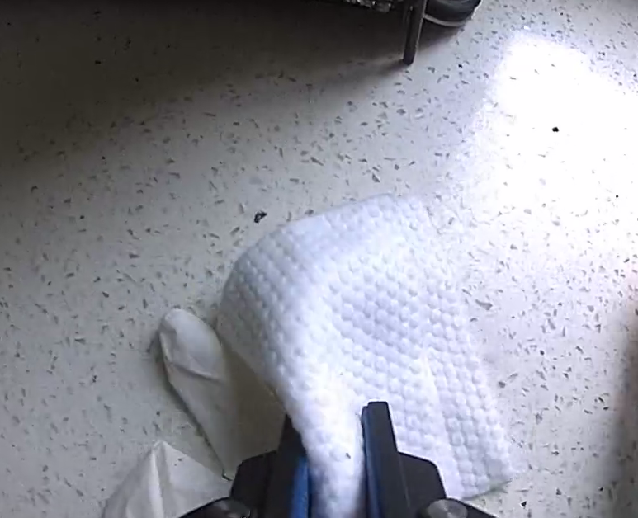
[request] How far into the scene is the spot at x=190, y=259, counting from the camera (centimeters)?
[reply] 13.6 centimeters from the camera.
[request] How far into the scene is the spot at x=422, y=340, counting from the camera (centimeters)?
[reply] 12.2 centimeters from the camera.
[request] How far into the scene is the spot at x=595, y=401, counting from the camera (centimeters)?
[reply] 12.6 centimeters from the camera.
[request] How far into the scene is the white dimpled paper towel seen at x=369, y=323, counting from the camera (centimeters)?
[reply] 11.7 centimeters from the camera.
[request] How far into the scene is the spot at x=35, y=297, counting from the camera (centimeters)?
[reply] 13.0 centimeters from the camera.
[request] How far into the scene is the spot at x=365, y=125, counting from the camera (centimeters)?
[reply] 15.3 centimeters from the camera.
